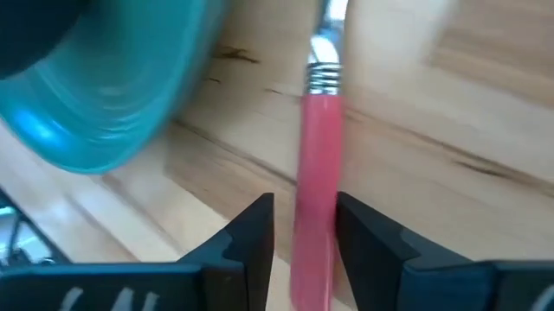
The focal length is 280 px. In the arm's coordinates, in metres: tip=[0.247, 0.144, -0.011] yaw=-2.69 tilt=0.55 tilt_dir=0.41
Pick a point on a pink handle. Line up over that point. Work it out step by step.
Pink handle: pixel (316, 173)
Where the gripper would land: (307, 204)
Offset right in the image ~ 0.006 m
Offset up in the image ~ 0.018 m
Image right, in the arm's axes = (cos(yaw), sin(yaw)) = (cos(-2.69), sin(-2.69)) = (-0.900, -0.436)
Image up, in the arm's axes = (-sin(yaw), cos(yaw)) = (0.436, -0.900)
Move = offset right * image right + offset up * image up = 0.006 * (-0.900, -0.436) + 0.018 * (0.436, -0.900) = (0.002, -0.019) m
Goal = tip + move = (0.247, 0.144) + (0.002, -0.019) = (0.249, 0.125) m
Distance to move = sqrt(0.002**2 + (-0.019)**2) = 0.019 m
Lined up to begin with (within 0.02 m)? 0.019 < 0.02, so yes
